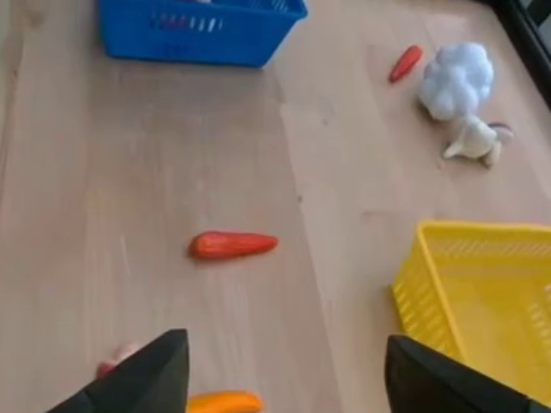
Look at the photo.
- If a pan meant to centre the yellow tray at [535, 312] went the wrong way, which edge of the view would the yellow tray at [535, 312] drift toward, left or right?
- Right.
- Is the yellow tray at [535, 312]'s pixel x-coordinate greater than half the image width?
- Yes.
